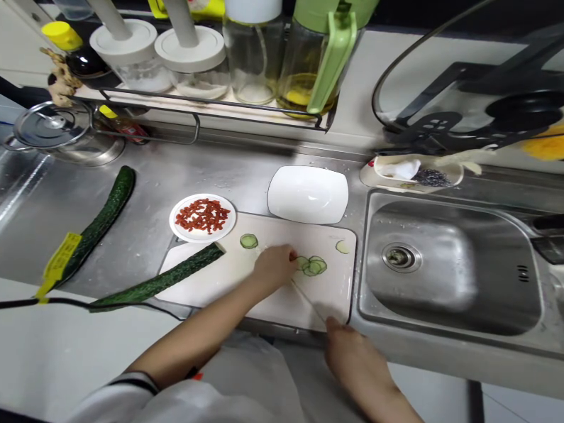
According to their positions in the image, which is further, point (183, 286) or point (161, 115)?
point (161, 115)

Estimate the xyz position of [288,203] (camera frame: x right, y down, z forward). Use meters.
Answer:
(0.013, -0.027, 0.532)

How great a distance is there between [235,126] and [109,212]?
0.401m

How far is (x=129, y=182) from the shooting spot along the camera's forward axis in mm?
498

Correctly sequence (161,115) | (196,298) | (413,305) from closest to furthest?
(196,298)
(161,115)
(413,305)

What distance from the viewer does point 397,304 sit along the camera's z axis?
0.702 meters

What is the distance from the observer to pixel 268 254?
431mm

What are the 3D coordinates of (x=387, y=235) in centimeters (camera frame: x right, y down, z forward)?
(32.2, 9.4, 76.4)

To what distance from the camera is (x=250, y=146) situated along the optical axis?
1.846 feet

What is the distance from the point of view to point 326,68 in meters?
0.180

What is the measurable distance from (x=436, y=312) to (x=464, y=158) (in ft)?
1.801

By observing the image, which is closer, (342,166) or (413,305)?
(342,166)

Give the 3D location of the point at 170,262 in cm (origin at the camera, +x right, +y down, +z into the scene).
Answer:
(-23.9, 14.3, 47.6)

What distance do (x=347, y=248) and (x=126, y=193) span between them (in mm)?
535

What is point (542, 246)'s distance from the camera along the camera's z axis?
1.421ft

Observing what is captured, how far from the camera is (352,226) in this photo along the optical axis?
542mm

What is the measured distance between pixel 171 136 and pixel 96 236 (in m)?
0.385

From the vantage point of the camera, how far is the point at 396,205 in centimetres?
73.0

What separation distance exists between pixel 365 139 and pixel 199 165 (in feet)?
1.333

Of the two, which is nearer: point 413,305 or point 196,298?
point 196,298

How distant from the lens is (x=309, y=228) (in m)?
0.528

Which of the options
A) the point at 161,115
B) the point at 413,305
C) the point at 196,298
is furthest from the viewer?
the point at 413,305

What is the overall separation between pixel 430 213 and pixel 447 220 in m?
0.047
